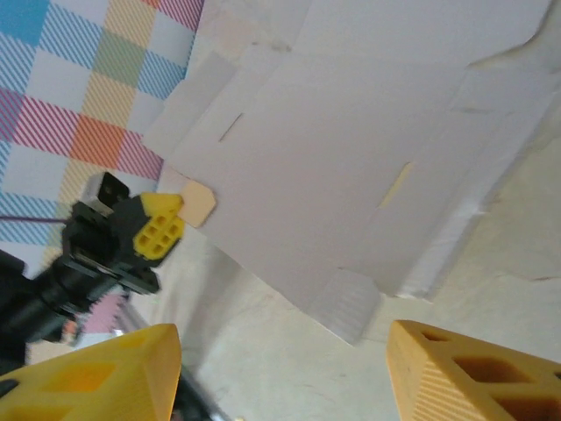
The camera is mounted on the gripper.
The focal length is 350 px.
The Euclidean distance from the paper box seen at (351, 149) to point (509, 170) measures 110 mm.
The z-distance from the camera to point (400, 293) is 195 mm.
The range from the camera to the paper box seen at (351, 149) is 279 mm.
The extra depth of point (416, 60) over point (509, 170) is 70 mm.
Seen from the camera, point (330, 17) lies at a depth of 395 mm.
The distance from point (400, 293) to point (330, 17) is 337 mm.
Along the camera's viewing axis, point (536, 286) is 201 mm out.
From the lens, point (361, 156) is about 269 mm away.
